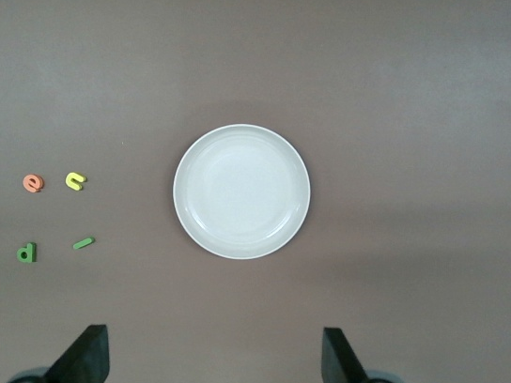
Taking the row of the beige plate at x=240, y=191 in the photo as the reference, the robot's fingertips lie below it.
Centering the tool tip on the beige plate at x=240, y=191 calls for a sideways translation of 1 cm to the right.
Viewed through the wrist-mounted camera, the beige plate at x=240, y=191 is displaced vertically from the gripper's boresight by 3 cm up.
